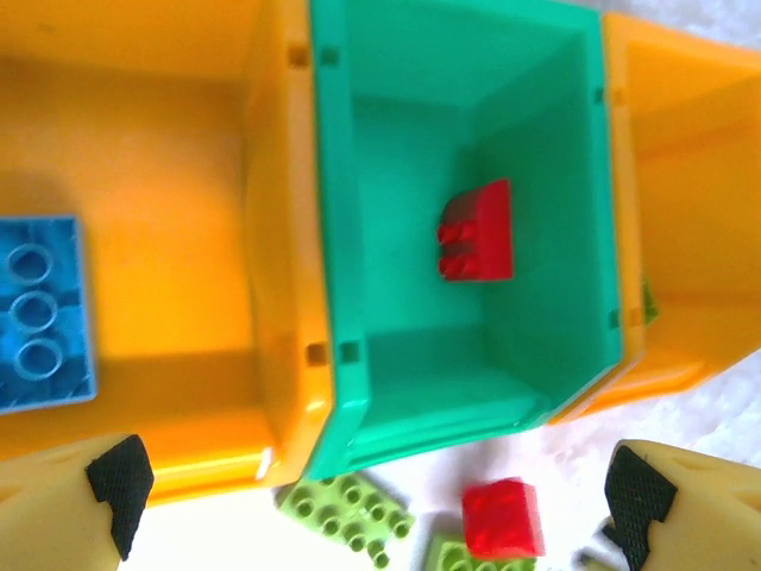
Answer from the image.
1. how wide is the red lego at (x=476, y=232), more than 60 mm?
Nope.
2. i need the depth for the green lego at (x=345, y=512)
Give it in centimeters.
21.5 cm.
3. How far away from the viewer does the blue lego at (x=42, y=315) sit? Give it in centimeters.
15.8 cm.
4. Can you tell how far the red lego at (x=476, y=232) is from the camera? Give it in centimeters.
21.7 cm.
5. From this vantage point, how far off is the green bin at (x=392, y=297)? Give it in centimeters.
23.2 cm.
